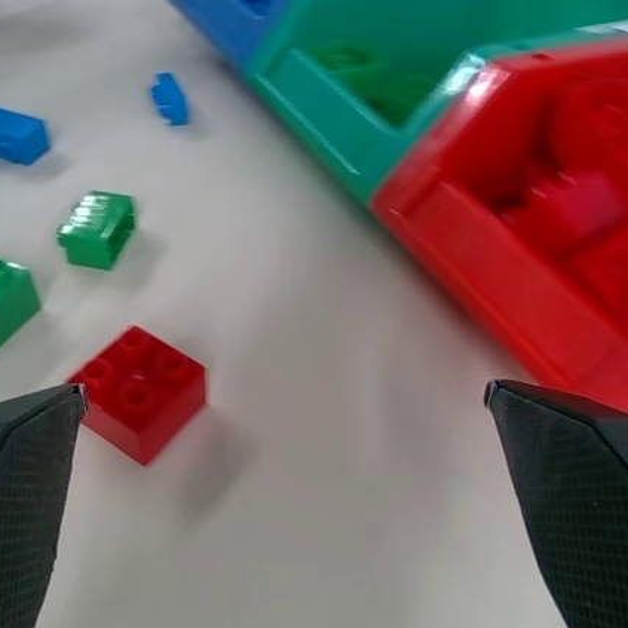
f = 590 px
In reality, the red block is 3.4 cm wide.
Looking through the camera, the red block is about 17.4 cm away.
